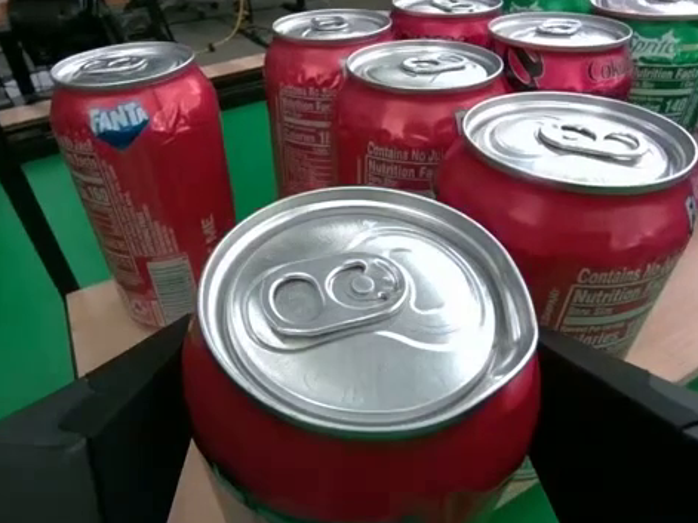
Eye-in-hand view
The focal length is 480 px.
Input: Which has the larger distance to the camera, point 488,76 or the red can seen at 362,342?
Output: Point 488,76 is further.
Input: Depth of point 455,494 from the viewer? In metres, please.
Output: Depth: 0.070 metres.
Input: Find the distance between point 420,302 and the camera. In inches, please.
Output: Approximately 3.1 inches.
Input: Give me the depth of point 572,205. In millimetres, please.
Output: 108 millimetres from the camera.
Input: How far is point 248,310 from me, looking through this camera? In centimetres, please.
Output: Around 7.6 centimetres.
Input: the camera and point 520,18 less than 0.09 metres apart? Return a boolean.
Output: false
